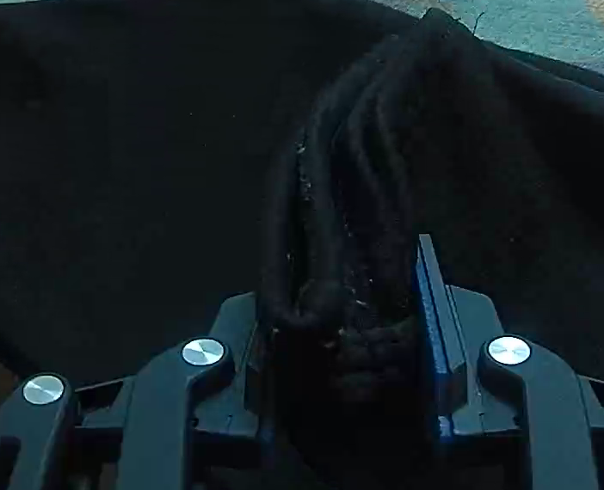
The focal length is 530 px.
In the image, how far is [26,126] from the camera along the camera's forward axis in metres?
0.271

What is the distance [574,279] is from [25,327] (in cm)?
21.4

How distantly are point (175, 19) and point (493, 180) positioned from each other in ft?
0.631

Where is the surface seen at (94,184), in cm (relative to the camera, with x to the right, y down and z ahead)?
(-9.8, -2.4, 23.8)

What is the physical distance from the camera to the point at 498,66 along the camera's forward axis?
164 millimetres

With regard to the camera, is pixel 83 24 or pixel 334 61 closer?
pixel 334 61

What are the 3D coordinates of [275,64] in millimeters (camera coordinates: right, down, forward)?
(-12, -78, 226)

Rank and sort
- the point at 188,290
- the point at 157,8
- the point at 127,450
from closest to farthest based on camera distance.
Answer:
the point at 127,450
the point at 188,290
the point at 157,8

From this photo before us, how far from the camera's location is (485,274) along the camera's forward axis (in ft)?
0.461

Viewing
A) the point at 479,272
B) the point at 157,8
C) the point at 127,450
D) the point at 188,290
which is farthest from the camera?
the point at 157,8

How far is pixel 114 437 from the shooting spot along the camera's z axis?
73mm

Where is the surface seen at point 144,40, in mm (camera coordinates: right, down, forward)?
(-87, -105, 263)

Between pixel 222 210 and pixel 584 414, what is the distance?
0.165 meters

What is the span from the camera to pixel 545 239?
0.141 metres

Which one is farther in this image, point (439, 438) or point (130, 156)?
point (130, 156)

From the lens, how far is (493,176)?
152 millimetres

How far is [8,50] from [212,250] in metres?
0.219

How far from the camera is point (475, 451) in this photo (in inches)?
2.81

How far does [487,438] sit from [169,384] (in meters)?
0.046

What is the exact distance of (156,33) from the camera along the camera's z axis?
26.2 cm

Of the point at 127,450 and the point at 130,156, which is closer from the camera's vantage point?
the point at 127,450

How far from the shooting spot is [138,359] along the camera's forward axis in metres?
0.192

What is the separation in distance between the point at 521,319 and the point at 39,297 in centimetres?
19.6
